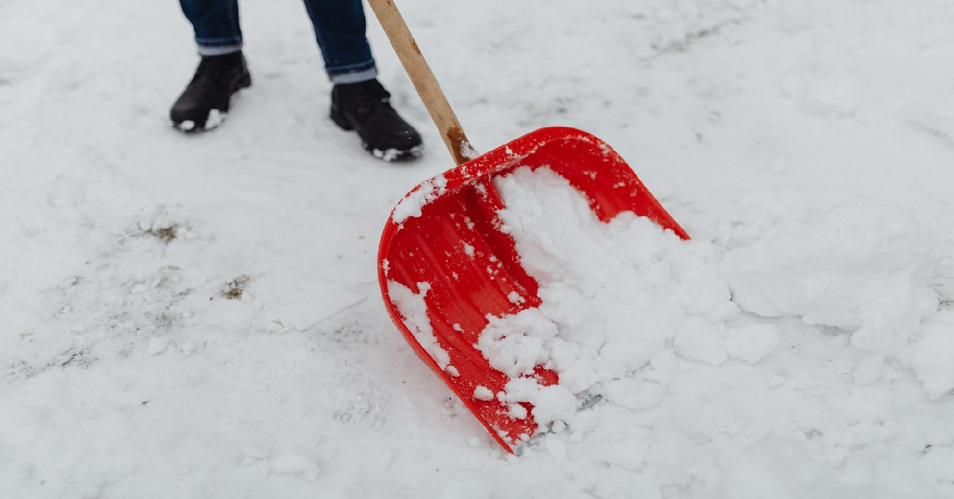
Tell me the distance from the camera to the red shovel blade.
A. 1.34 meters
B. 0.27 meters
C. 0.46 meters
D. 0.79 meters
=> A. 1.34 meters
0.59 meters — is the spot at (327, 383) closer than that to the camera?
A. No
B. Yes
=> A. No
Taking depth into account, what's the distance between the red shovel blade at pixel (490, 261) and the spot at (631, 247)?
A. 0.22 meters
B. 0.32 meters
C. 0.15 meters
=> A. 0.22 meters
What depth would a depth sensor at the camera report for the spot at (107, 332)?
A. 1.32 meters
B. 3.79 meters
C. 6.41 meters
D. 2.24 meters
=> A. 1.32 meters
How far back from the lens is the spot at (631, 247)?
A. 1.34 meters
B. 0.90 meters
=> A. 1.34 meters
What's the distance from my viewpoint to the boot sole at pixel (221, 112)?
A. 1.74 meters
B. 0.45 meters
C. 0.89 meters
D. 3.41 meters
=> A. 1.74 meters
